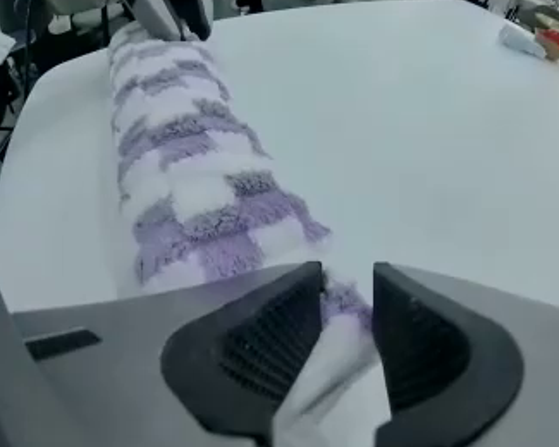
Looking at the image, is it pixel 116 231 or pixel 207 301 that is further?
pixel 116 231

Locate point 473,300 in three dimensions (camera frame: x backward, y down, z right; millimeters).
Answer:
(-75, 30, 63)

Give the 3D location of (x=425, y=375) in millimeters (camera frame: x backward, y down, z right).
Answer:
(-84, 58, 48)

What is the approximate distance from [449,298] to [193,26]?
34.1 centimetres

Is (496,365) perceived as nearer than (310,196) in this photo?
Yes

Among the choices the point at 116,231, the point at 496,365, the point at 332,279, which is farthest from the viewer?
the point at 116,231

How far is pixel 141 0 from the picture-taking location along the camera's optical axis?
0.617ft

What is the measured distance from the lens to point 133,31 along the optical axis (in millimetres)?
225

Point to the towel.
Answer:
(181, 155)

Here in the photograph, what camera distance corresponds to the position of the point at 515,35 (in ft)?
1.191

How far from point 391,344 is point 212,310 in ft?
0.249

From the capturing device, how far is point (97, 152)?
8.68 inches

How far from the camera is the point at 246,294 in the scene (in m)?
0.093

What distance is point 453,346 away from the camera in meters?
0.068

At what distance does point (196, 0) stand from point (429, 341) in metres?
0.353

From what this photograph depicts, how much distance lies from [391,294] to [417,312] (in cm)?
1.7

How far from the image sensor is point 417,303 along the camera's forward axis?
8.6 cm

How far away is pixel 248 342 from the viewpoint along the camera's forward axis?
0.078m
